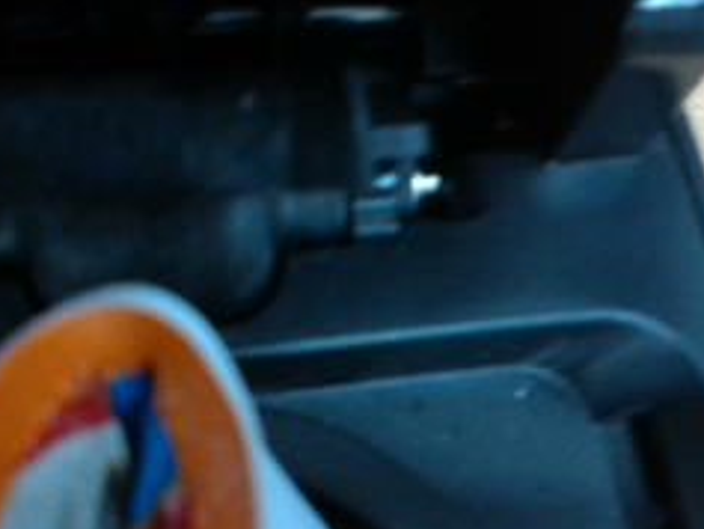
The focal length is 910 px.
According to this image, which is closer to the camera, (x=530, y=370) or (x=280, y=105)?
(x=280, y=105)

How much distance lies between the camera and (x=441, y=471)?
0.092 meters

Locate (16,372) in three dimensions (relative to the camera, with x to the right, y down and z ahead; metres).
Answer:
(-0.030, 0.010, 0.081)

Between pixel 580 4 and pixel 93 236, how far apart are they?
5.0 cm

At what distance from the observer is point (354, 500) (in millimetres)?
81

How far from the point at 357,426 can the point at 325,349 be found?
0.035 feet

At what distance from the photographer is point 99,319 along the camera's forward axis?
0.271 feet

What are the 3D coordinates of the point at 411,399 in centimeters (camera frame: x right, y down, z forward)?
(0.6, 1.4, 9.4)

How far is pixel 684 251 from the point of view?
0.310 feet

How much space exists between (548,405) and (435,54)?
0.130 feet

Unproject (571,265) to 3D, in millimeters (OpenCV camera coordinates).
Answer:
(22, 0, 92)

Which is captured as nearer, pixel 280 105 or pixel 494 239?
pixel 280 105

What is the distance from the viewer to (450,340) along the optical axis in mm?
90

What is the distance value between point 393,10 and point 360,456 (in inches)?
1.93

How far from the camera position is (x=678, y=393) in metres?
0.091

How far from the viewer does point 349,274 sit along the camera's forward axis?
0.089m

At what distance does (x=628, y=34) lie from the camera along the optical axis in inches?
3.16

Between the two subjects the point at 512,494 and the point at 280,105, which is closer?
the point at 280,105

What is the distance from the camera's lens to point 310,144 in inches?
2.40
